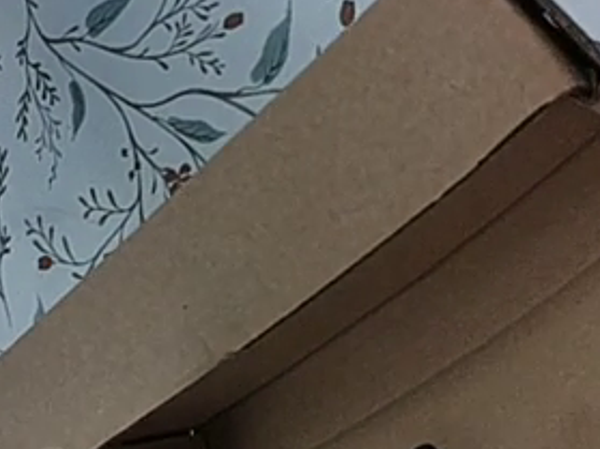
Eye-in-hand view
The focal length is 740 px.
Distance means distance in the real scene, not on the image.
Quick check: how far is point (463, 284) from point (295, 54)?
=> That's roughly 101 millimetres.
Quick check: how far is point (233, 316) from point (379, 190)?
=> That's roughly 30 millimetres.
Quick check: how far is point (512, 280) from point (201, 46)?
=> That's roughly 150 millimetres.
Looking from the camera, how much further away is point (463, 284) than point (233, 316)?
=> 118 millimetres farther.
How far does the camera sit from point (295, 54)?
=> 259 millimetres, roughly.
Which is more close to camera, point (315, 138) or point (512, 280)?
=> Point (315, 138), by the look of it.
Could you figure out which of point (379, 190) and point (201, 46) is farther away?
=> Point (201, 46), it's more distant.
